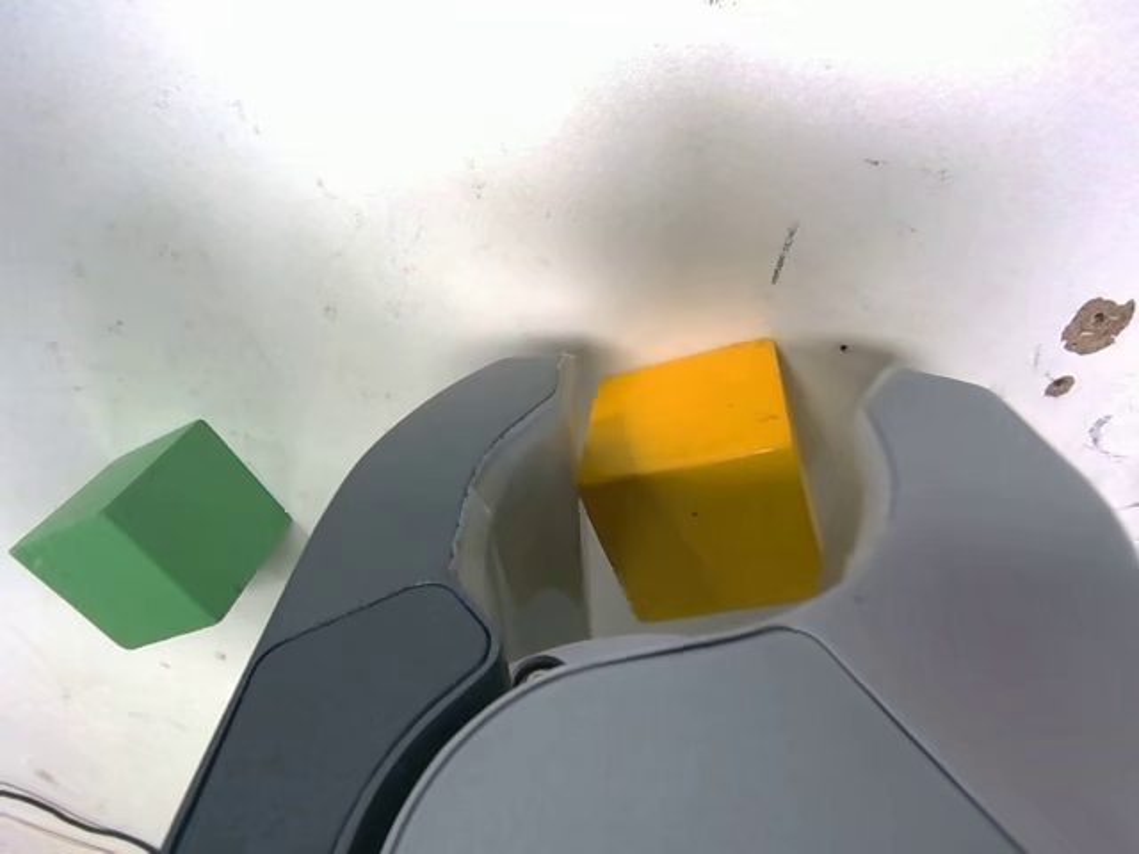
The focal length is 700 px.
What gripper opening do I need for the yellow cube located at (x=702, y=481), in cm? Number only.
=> 3.9
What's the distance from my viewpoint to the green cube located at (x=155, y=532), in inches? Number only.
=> 6.6
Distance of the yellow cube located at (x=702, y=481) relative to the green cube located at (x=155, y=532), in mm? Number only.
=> 133
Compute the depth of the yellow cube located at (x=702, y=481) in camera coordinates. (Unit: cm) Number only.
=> 12.0
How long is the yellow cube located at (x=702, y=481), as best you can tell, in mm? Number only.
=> 54
